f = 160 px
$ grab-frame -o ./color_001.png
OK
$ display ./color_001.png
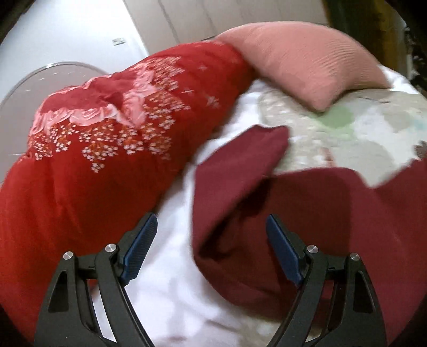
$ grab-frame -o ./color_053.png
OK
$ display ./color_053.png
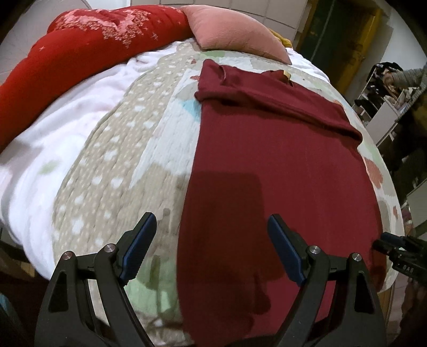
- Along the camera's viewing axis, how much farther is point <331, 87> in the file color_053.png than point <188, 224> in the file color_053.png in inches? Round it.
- ~15 inches.
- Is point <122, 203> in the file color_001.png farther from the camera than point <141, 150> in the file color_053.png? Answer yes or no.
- No.
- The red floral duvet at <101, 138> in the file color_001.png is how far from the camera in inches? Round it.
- ~6 inches.
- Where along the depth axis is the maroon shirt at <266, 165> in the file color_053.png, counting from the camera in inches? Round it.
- ~8 inches.
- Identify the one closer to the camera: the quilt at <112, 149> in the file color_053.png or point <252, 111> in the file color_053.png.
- The quilt at <112, 149> in the file color_053.png.
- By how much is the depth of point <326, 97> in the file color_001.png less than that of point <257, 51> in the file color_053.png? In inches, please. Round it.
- 11 inches.
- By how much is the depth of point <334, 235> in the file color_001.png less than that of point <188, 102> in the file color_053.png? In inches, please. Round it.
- 7 inches.
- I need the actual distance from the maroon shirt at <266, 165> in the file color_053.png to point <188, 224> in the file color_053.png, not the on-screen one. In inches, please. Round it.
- ~5 inches.
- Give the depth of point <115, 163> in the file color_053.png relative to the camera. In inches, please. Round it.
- ~7 inches.
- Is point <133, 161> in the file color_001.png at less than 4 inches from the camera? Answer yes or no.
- No.
